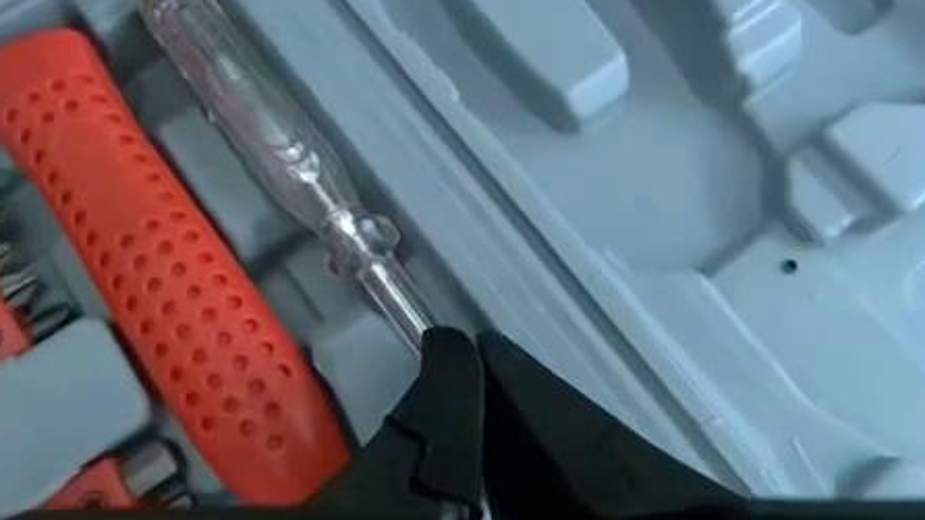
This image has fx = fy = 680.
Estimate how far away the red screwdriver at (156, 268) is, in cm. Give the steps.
Physical span ≈ 2.2 cm
Endpoints: (105, 303), (217, 228)
Apparent span = sqrt((217 - 105)^2 + (303 - 228)^2) = 135 px
Depth = focal length * physical span / apparent span = 680 * 2.2 / 135 = 11.1 cm
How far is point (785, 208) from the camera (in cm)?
14.0
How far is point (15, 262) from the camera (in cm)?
12.1
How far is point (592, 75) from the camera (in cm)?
14.3
